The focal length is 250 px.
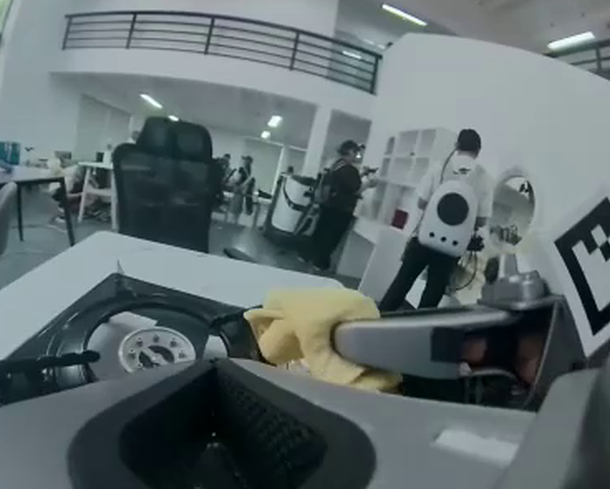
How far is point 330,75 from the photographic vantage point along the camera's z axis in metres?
3.87

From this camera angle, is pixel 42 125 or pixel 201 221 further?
pixel 42 125

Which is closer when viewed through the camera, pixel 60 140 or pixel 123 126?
pixel 60 140

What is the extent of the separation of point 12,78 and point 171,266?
4.98 metres

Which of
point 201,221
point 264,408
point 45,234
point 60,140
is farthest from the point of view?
point 60,140

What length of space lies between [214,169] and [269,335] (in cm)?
107.3

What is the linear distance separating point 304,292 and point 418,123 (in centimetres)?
345.3

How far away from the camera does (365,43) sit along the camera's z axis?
13.203 ft

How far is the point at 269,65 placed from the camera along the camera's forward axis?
3551 mm

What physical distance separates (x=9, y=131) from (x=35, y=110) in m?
0.74

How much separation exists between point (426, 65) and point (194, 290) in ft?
12.43

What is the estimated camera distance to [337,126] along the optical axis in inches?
175.61

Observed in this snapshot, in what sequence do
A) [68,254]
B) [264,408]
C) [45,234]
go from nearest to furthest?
[264,408] → [68,254] → [45,234]

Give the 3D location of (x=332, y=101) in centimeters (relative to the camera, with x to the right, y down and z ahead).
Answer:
(55.9, -230.7, 393.2)

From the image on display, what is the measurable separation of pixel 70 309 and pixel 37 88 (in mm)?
5477

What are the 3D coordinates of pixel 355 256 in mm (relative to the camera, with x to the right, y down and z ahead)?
(637, 146, 3299)

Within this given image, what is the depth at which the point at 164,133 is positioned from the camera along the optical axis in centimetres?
90.8

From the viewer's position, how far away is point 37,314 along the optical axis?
21.2 cm

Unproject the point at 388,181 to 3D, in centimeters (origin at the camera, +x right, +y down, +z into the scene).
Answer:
(102.9, -73.9, 310.7)

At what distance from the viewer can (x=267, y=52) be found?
352.2 centimetres

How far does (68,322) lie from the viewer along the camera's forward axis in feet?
0.52

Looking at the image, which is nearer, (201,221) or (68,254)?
(68,254)

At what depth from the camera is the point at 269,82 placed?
3.62 meters
